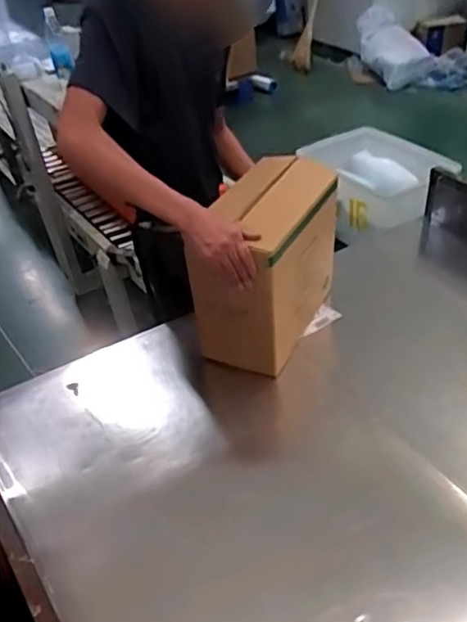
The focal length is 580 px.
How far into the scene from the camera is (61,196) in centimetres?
253.2

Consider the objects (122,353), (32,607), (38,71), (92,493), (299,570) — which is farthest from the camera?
(38,71)

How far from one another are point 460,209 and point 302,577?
4.048 ft

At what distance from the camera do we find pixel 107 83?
121.1 centimetres

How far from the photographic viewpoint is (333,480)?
3.483ft

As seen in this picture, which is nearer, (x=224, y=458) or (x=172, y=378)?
(x=224, y=458)

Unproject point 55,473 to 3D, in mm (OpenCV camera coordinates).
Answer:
(-363, 338, 1190)

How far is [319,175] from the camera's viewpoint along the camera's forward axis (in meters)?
1.361

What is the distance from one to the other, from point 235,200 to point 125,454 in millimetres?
583

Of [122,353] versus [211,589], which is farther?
[122,353]

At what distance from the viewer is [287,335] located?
52.96 inches

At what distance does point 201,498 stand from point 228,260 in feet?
1.536

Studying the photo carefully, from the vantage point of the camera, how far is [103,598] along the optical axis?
949 millimetres

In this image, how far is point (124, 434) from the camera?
1268 millimetres

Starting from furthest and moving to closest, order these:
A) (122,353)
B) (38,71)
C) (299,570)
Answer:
1. (38,71)
2. (122,353)
3. (299,570)

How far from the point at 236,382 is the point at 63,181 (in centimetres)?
150.4

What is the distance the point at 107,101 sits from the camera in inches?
49.27

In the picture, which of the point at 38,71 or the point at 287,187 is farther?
the point at 38,71

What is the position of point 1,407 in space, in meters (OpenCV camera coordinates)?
(-0.512, 0.226, 1.333)

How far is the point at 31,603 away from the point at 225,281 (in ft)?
2.269

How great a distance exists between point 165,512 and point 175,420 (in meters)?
0.241

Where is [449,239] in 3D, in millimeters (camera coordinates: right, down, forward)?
(659, -207, 1788)

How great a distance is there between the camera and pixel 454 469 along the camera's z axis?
3.470ft
